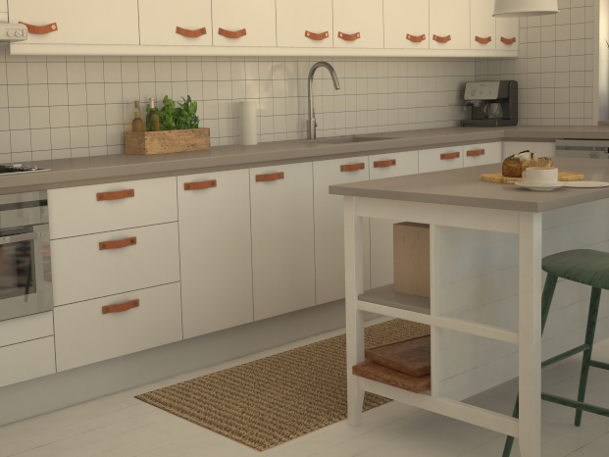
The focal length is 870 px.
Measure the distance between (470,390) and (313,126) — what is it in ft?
6.86

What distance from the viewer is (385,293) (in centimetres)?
310

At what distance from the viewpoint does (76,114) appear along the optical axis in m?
3.81

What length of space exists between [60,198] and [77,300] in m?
0.40

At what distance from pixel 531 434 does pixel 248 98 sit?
8.08 feet

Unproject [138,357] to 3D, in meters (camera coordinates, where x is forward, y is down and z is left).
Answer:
(3.57, 0.53, 0.68)

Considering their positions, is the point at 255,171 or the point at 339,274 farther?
the point at 339,274

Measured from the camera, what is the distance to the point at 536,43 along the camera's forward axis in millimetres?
5600

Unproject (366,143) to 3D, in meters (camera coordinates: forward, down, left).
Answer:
(4.32, -0.42, -0.30)

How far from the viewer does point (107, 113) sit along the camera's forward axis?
3.92 meters

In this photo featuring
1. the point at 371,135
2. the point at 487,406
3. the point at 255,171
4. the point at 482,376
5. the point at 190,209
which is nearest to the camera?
the point at 482,376

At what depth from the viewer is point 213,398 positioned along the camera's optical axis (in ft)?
11.2

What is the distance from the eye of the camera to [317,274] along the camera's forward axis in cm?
420

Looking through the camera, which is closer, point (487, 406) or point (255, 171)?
point (487, 406)

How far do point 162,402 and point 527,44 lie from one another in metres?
3.53

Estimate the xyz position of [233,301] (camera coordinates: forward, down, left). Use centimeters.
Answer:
(384, 32, 31)

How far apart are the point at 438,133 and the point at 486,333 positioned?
7.87ft

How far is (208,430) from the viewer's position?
3132mm

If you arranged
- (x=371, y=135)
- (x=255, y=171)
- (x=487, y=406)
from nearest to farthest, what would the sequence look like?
(x=487, y=406), (x=255, y=171), (x=371, y=135)

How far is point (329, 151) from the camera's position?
4142mm

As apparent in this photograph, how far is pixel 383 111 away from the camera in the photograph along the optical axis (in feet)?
17.4

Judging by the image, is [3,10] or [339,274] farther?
[339,274]

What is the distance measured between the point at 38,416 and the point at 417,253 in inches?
60.8
